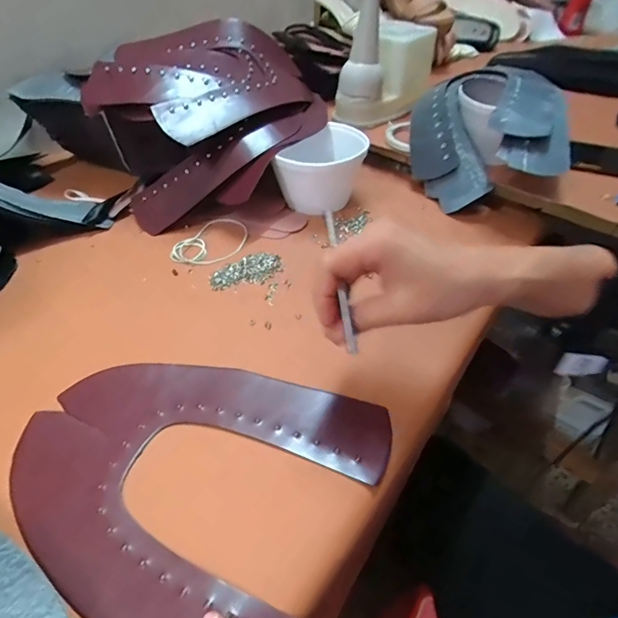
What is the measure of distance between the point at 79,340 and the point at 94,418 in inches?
3.58

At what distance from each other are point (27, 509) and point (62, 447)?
46 mm

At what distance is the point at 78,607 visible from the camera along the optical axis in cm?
25.4

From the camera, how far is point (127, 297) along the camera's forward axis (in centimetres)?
44.8

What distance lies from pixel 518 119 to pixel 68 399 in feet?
1.79

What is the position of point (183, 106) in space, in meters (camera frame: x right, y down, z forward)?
(-0.146, -0.236, 0.495)

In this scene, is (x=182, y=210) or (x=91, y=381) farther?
(x=182, y=210)

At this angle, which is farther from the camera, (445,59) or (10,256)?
(445,59)

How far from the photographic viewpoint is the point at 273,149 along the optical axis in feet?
1.74

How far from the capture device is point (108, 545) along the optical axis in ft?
0.91

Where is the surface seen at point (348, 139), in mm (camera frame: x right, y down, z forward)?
(53, -228, 568)

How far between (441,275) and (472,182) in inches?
13.52

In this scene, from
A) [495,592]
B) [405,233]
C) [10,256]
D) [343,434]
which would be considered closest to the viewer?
[405,233]

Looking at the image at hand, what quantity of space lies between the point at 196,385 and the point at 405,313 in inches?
7.50

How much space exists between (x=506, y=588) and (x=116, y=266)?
61.2 centimetres

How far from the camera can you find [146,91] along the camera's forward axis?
0.50m

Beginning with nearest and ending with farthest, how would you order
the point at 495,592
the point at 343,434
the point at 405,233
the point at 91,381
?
the point at 405,233 < the point at 343,434 < the point at 91,381 < the point at 495,592

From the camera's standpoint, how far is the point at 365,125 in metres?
0.66

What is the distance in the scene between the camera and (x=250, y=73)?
1.832 ft

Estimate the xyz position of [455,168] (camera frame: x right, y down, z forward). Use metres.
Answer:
(0.193, -0.186, 0.559)

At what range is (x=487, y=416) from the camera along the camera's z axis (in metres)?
1.00

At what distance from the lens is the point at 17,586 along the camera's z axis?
0.795ft

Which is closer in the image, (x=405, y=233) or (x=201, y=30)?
(x=405, y=233)
